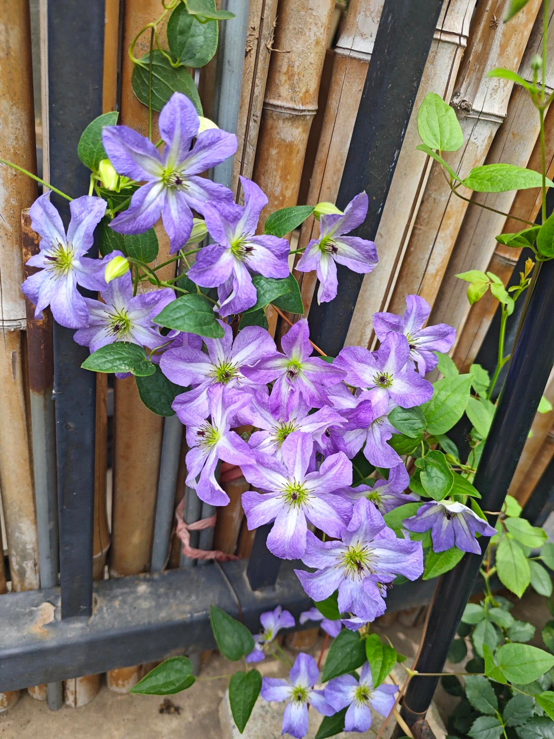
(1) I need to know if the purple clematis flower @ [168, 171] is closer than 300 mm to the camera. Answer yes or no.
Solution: No.
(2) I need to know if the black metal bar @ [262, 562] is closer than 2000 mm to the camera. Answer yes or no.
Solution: Yes.
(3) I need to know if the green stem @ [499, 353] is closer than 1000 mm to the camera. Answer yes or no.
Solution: Yes.
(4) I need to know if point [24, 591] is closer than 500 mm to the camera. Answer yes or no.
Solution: No.
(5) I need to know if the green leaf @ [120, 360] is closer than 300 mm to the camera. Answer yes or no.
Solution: No.
